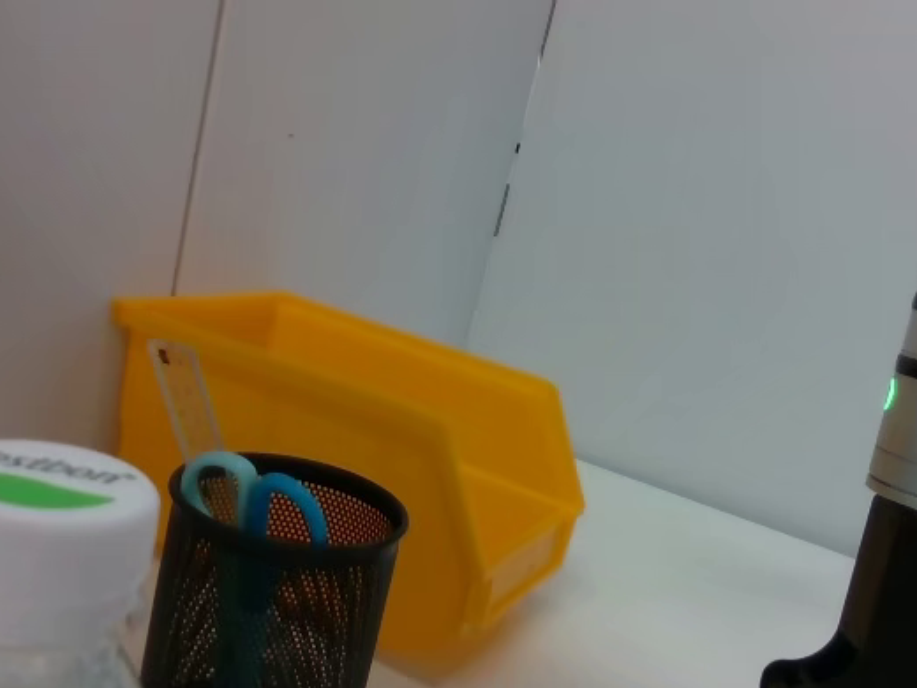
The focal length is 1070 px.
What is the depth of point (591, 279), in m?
0.890
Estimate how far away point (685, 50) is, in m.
0.831
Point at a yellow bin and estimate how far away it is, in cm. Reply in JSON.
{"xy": [353, 388], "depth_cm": 47.0}
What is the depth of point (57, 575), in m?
0.142
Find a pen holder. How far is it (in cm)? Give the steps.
Location: (267, 621)
Endpoints: (151, 623), (372, 655)
Apparent size = √((372 − 151)² + (655 − 623)²) = 223 px
Real size ≈ 7.6 cm
Depth = focal length × real size / apparent size = 1070 × 7.6 / 223 = 36.5 cm
